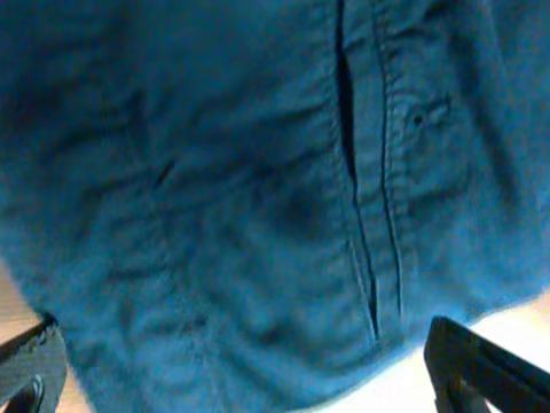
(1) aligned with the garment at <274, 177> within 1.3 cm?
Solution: No
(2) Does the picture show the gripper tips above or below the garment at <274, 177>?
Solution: Below
